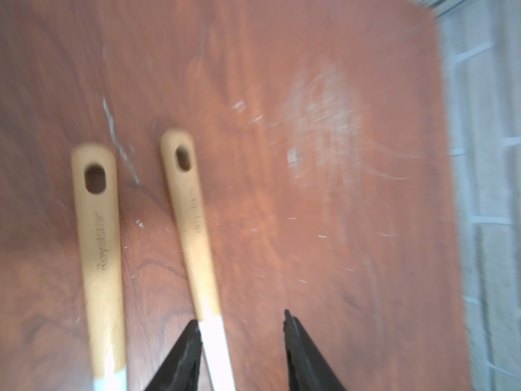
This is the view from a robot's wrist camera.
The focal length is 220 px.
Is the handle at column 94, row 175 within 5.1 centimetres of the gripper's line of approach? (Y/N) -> N.
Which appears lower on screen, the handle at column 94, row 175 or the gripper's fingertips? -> The gripper's fingertips.
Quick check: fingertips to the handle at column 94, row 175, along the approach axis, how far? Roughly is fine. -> Roughly 7 centimetres.
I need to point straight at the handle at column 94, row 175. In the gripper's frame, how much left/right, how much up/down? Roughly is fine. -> 10 centimetres left; 4 centimetres up.
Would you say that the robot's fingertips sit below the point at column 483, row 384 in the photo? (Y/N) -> N.
